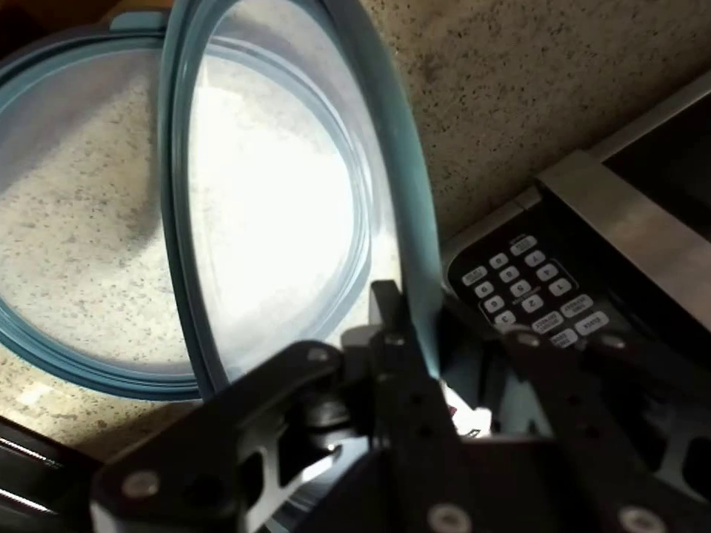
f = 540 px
Question: How far is the spot at column 265, row 237 beyond the spot at column 95, row 51 as seen from the camera? [millimeters]
Answer: Depth difference is 93 millimetres.

Question: Measure the straight-line distance from the spot at column 129, row 100 to the held lid at pixel column 406, row 169. [millimeters]
Answer: 248 millimetres

Question: What's the distance to the spot at column 229, row 83 from the camera position? [millimeters]
Answer: About 332 millimetres.

Question: How far is it from the spot at column 381, row 362 over to the spot at column 229, row 83? [millimeters]
Answer: I'd say 265 millimetres.

Question: How far does the spot at column 95, row 51 sit from the spot at column 265, row 237? [millimeters]
Answer: Roughly 160 millimetres.

Question: Does the held lid at pixel column 406, row 169 sit beyond the 300 millimetres mark from the camera? True or false?
Answer: false

Question: From where this photo was taken, how far away is the spot at column 381, row 362? [millimeters]
Answer: Close to 119 millimetres.

Question: depth from camera for the spot at column 341, row 189
[millimeters]
Answer: Depth: 382 millimetres.

